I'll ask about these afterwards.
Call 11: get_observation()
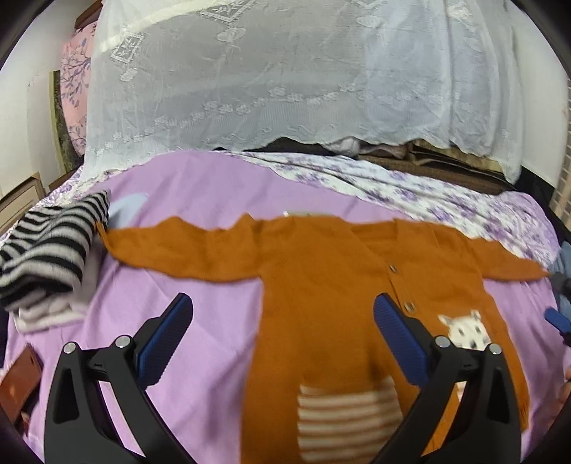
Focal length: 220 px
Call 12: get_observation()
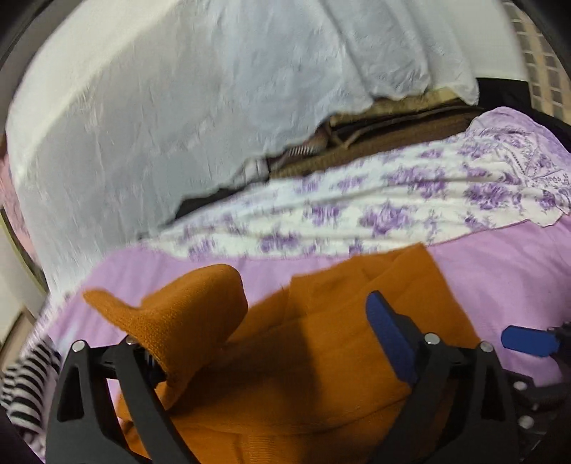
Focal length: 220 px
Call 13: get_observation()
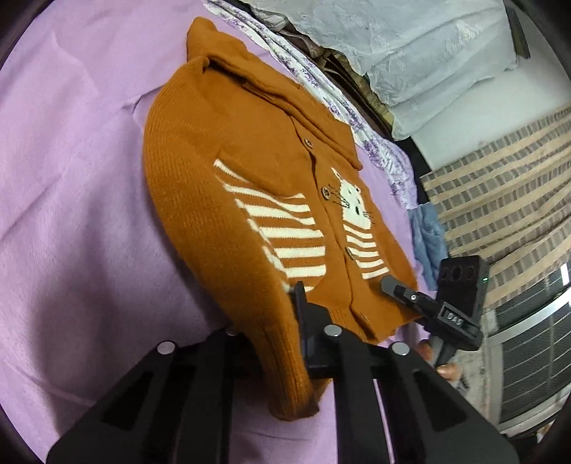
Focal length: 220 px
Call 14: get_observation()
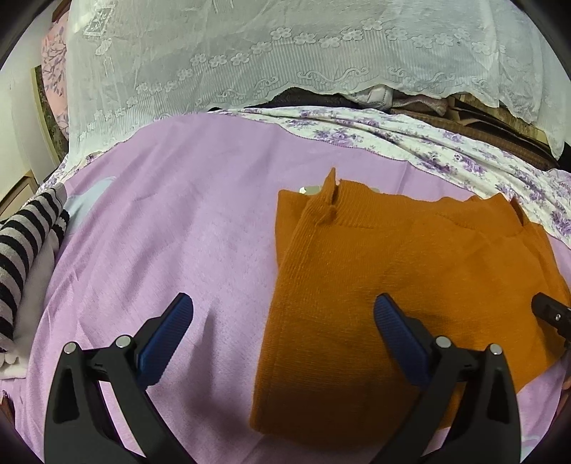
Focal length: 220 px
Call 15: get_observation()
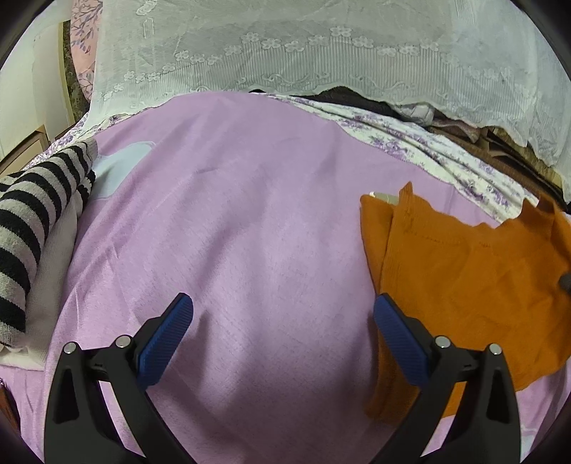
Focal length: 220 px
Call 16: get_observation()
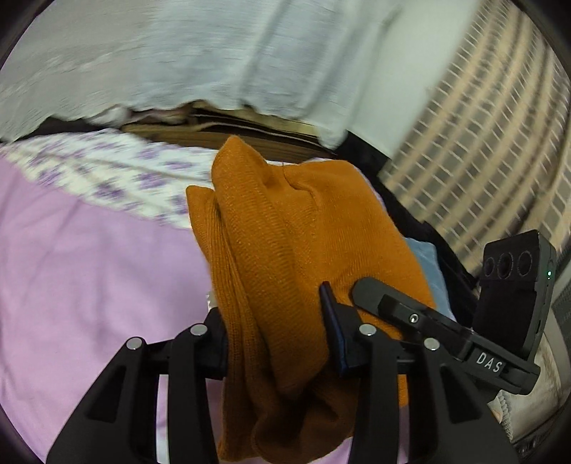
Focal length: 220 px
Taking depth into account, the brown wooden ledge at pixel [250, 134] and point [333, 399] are 0.661 m apart.
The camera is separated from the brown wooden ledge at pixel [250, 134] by 0.607 m.
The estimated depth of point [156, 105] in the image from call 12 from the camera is 0.436 m.
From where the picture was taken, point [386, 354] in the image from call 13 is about 0.067 m away.
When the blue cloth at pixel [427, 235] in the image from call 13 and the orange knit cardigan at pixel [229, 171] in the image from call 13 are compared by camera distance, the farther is the blue cloth.
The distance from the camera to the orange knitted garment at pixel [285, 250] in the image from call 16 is 0.092 m.
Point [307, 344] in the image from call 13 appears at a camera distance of 0.075 m.
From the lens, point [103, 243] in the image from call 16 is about 0.213 m away.
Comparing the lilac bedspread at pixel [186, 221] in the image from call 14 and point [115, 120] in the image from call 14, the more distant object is point [115, 120] in the image from call 14.
